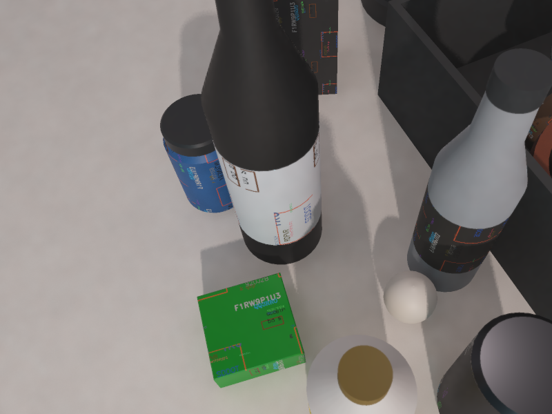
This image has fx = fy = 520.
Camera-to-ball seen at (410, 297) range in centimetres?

Approximately 40.5 centimeters.

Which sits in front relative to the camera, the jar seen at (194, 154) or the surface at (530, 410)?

The surface at (530, 410), I think.

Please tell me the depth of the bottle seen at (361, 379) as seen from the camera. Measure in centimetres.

It's roughly 28.3 centimeters from the lens.

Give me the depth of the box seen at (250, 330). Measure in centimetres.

It's 41.3 centimeters away.

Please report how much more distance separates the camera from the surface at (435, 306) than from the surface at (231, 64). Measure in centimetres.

Roughly 12.3 centimeters farther from the camera.

